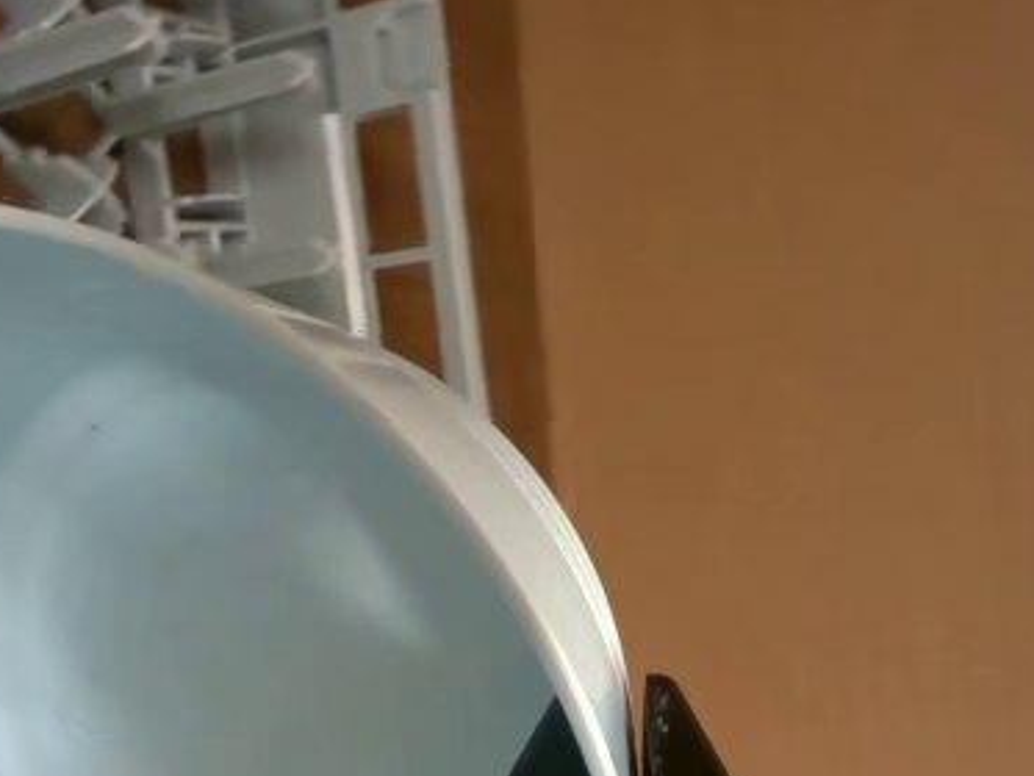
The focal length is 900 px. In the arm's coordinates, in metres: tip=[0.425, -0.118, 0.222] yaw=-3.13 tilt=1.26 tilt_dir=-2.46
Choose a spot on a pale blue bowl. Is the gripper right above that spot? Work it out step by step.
Pale blue bowl: at (98, 580)
Going straight down, the gripper lands at: (159, 681)
Error right in the image ≈ -0.006 m
Error up in the image ≈ 0.013 m
Image right, in the arm's axes = (cos(yaw), sin(yaw)) = (cos(-3.13), sin(-3.13)) = (-1.000, -0.012)
Image up, in the arm's axes = (-sin(yaw), cos(yaw)) = (0.012, -1.000)
Move = error right × image right + error up × image up = -0.006 × (-1.000, -0.012) + 0.013 × (0.012, -1.000) = (0.006, -0.013) m
New position = tip + move = (0.425, -0.118) + (0.006, -0.013) = (0.431, -0.131) m
Distance to move = √(0.006² + (-0.013)²) = 0.014 m
Lined up (within 0.02 m)? 0.014 < 0.02, so yes
